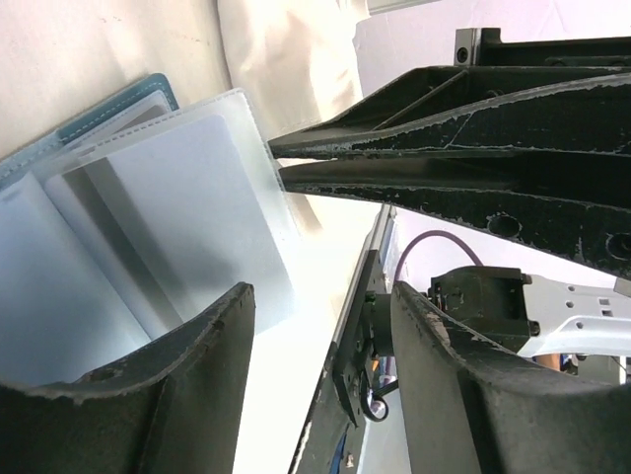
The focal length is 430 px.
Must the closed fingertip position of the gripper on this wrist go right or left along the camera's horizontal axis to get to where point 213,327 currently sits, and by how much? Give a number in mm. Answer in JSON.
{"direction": "left", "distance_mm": 26}

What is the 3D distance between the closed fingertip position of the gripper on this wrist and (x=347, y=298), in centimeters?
25.8

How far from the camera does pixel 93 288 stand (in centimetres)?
12.4

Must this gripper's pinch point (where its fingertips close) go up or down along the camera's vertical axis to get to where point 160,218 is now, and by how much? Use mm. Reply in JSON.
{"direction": "up", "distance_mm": 25}

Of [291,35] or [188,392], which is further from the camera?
[291,35]

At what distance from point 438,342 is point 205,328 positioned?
5.3 centimetres

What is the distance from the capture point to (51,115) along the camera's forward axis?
0.129m

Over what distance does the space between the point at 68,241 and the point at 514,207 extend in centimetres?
13.1

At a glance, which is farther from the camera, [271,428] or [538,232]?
[271,428]

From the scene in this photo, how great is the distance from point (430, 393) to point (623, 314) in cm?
34.2

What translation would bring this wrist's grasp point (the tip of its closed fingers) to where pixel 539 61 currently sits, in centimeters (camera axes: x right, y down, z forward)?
(8.0, -8.3, 0.3)

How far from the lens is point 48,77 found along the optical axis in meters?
0.129

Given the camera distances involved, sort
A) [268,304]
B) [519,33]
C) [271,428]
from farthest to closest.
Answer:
1. [519,33]
2. [271,428]
3. [268,304]

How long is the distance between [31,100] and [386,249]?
0.504m

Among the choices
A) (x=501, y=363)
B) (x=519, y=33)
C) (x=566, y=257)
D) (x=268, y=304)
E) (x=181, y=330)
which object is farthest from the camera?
(x=519, y=33)

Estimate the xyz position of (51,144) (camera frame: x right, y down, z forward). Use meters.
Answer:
(-0.076, -0.027, 0.125)

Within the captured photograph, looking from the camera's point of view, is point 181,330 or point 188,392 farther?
point 181,330

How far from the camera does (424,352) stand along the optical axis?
0.097 meters

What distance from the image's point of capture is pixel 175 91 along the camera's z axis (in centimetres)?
18.5

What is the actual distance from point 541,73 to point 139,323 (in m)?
0.152

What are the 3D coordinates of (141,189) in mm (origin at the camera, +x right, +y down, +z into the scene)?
(-53, -15, 132)

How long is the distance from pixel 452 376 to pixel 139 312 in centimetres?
10.5

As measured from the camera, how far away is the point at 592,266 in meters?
0.125

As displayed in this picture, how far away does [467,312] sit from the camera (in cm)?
35.9

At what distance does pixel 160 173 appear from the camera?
0.131m

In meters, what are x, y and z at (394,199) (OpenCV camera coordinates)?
(0.026, -0.012, 0.140)

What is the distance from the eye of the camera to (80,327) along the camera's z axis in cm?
11.9
